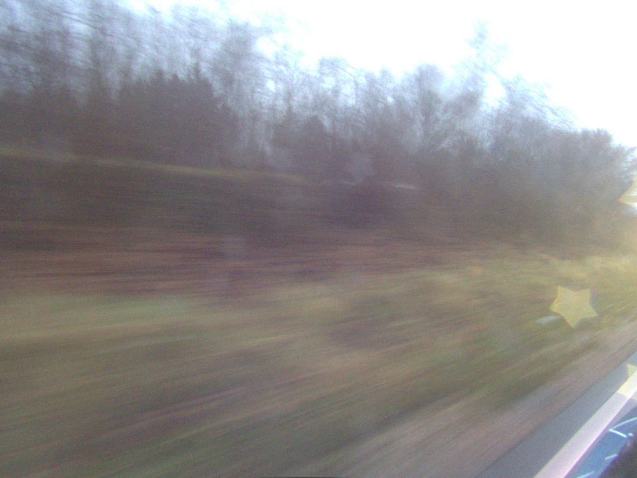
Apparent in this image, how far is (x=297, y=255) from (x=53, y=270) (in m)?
3.79

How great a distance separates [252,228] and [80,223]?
266 cm

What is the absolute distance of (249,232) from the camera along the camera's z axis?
694 centimetres

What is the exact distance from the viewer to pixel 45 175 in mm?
4715

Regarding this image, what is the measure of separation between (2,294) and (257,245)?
3731mm

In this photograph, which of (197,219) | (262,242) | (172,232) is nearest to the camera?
(172,232)

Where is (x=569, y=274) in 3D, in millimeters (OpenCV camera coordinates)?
(7860, 1060, 12730)

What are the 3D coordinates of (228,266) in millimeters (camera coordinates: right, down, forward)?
(-1330, 385, 5791)

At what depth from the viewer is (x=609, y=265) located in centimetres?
1686

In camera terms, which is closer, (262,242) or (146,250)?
(146,250)

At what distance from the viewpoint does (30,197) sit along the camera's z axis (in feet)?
16.0

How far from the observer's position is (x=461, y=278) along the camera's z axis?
8.08 meters

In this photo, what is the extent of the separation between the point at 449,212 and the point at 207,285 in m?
9.30

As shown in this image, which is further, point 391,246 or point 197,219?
point 391,246

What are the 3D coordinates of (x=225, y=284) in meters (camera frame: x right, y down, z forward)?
(-1.30, 0.62, 5.51)

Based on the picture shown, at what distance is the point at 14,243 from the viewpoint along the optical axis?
436cm

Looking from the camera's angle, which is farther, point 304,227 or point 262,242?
point 304,227

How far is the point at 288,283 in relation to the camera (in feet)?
19.4

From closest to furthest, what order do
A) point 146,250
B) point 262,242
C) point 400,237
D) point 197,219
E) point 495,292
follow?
point 146,250, point 197,219, point 262,242, point 495,292, point 400,237

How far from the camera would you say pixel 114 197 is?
570cm

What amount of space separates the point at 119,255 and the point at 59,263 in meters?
0.68

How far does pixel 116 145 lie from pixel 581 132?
83.1ft

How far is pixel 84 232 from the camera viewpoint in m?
4.94
